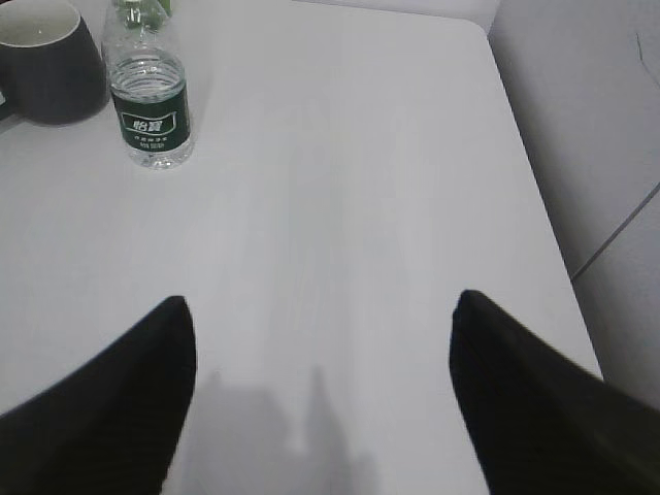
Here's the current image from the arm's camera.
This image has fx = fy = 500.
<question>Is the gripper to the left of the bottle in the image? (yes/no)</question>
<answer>no</answer>
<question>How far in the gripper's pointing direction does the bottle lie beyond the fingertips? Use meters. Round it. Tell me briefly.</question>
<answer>0.27 m forward.</answer>
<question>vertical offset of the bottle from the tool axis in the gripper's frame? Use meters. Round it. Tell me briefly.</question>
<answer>0.03 m up relative to the gripper axis.</answer>
